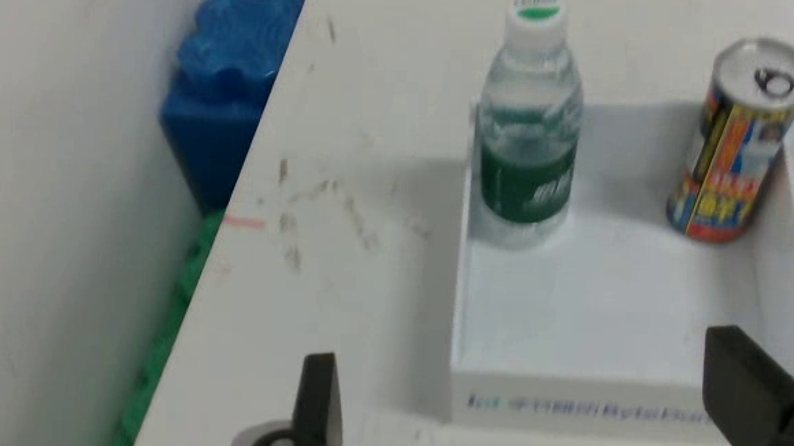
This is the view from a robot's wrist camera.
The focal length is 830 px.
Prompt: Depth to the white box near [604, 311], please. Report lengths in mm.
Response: 538 mm

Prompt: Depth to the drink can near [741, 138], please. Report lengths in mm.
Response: 474 mm

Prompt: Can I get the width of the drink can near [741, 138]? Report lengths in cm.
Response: 5 cm

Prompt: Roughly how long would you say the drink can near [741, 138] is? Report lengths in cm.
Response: 14 cm

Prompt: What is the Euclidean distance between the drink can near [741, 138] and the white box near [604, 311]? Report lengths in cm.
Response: 13 cm

